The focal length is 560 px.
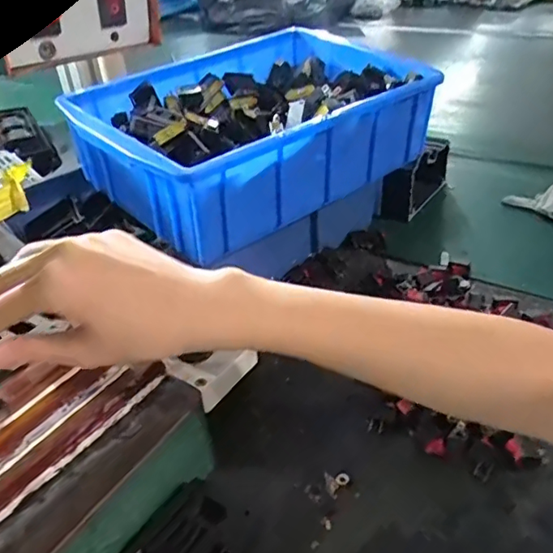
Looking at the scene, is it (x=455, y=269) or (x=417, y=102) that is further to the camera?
(x=455, y=269)

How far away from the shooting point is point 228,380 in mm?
404

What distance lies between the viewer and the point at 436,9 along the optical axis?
1585mm

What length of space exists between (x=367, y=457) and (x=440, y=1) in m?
1.507

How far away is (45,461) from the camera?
1.017 ft

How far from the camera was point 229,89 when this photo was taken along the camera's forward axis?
56.5 cm

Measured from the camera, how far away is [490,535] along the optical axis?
33.9 cm

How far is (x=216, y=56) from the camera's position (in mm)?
557

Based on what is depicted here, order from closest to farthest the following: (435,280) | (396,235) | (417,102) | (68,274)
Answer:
(68,274)
(417,102)
(435,280)
(396,235)

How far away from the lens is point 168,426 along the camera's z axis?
1.146ft

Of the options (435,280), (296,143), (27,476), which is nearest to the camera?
(27,476)

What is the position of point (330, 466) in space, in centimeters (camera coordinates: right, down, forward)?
(3.7, 13.1, 38.5)

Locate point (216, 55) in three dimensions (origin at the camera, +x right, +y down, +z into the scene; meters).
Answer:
(-0.060, -0.221, 0.557)

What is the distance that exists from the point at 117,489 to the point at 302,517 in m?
0.118

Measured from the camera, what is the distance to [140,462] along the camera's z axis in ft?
1.081

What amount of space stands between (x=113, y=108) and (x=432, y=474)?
40.0 centimetres

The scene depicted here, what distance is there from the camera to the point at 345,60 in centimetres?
56.1

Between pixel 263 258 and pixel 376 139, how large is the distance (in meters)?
0.156

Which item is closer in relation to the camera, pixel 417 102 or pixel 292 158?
pixel 292 158

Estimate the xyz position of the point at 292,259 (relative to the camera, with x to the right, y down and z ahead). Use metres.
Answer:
(0.016, -0.018, 0.562)

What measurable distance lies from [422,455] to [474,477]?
3.5 centimetres

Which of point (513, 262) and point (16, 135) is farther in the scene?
point (16, 135)

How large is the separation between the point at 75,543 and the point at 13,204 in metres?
0.181
